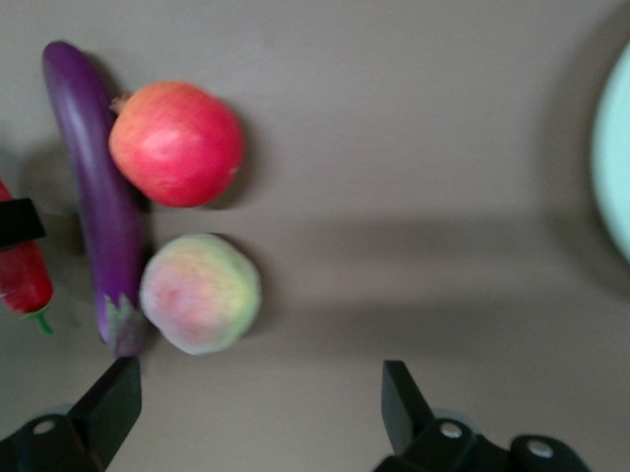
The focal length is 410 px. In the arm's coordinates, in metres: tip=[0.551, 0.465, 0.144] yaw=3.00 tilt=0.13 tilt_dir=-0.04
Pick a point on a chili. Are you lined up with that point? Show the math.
Chili: at (23, 280)
Spot straight below the gripper: (300, 273)
Offset right in the image ≈ -0.179 m
Offset up in the image ≈ 0.007 m
Image right, in the arm's axes = (cos(yaw), sin(yaw)) = (cos(3.00), sin(3.00)) = (-0.990, 0.141)
Image up, in the arm's axes = (-sin(yaw), cos(yaw)) = (-0.141, -0.990)
Move = offset right * image right + offset up * image up = -0.179 * (-0.990, 0.141) + 0.007 * (-0.141, -0.990) = (0.176, -0.032) m
Target = tip + move = (0.551, 0.465) + (0.176, -0.032) = (0.727, 0.433) m
Length of the move = sqrt(0.176^2 + (-0.032)^2) = 0.179 m
Lined up (within 0.02 m)? 0.179 >= 0.02, so no
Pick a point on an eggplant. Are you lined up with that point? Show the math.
Eggplant: at (99, 197)
Spot straight below the gripper: (300, 273)
Offset right in the image ≈ -0.132 m
Offset up in the image ≈ 0.060 m
Image right, in the arm's axes = (cos(yaw), sin(yaw)) = (cos(3.00), sin(3.00)) = (-0.990, 0.141)
Image up, in the arm's axes = (-sin(yaw), cos(yaw)) = (-0.141, -0.990)
Move = offset right * image right + offset up * image up = -0.132 * (-0.990, 0.141) + 0.060 * (-0.141, -0.990) = (0.122, -0.078) m
Target = tip + move = (0.551, 0.465) + (0.122, -0.078) = (0.673, 0.387) m
Length of the move = sqrt(0.122^2 + (-0.078)^2) = 0.145 m
Lined up (within 0.02 m)? 0.145 >= 0.02, so no
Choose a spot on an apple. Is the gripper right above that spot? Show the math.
Apple: at (177, 144)
Spot straight below the gripper: (300, 273)
Offset right in the image ≈ -0.063 m
Offset up in the image ≈ 0.092 m
Image right, in the arm's axes = (cos(yaw), sin(yaw)) = (cos(3.00), sin(3.00)) = (-0.990, 0.141)
Image up, in the arm's axes = (-sin(yaw), cos(yaw)) = (-0.141, -0.990)
Move = offset right * image right + offset up * image up = -0.063 * (-0.990, 0.141) + 0.092 * (-0.141, -0.990) = (0.049, -0.100) m
Target = tip + move = (0.551, 0.465) + (0.049, -0.100) = (0.600, 0.365) m
Length of the move = sqrt(0.049^2 + (-0.100)^2) = 0.111 m
Lined up (within 0.02 m)? 0.111 >= 0.02, so no
